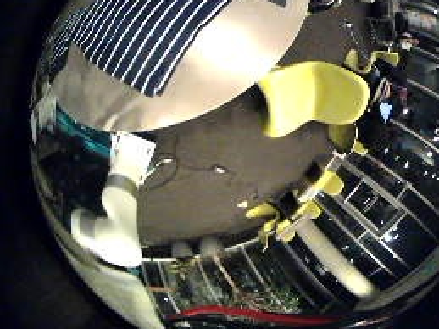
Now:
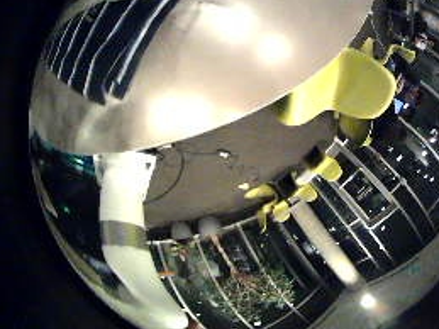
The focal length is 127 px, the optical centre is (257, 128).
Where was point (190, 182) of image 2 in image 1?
[189, 197]
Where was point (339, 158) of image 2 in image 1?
[341, 172]
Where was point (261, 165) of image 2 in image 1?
[260, 181]
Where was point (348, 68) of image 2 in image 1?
[322, 79]
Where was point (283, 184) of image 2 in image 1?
[285, 202]
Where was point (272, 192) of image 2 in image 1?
[273, 210]
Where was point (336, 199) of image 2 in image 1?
[342, 214]
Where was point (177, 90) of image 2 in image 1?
[167, 98]
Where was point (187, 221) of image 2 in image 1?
[187, 240]
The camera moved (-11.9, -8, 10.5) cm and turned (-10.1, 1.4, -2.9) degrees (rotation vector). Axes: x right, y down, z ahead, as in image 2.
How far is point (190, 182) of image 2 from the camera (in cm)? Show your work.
Same point in image 1: (189, 197)
Lens distortion: too large to triangulate
Estimated depth ≈ 139.6 cm
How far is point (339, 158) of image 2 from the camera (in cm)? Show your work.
Same point in image 1: (341, 172)
Lens distortion: too large to triangulate
Estimated depth ≈ 490.6 cm
